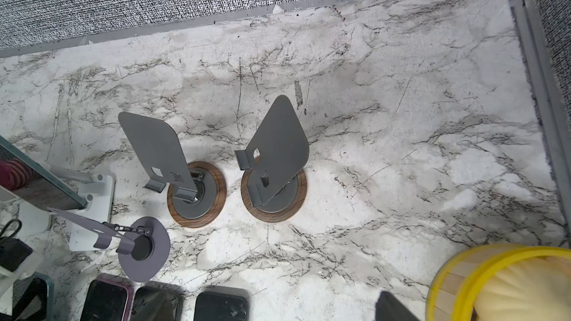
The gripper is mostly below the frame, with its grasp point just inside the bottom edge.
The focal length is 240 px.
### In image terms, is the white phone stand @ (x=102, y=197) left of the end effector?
Yes.

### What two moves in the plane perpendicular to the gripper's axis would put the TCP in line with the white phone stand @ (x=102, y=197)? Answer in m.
Move the gripper 0.279 metres left and 0.112 metres down.

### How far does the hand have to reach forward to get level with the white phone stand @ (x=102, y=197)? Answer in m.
That'd be 0.261 metres.

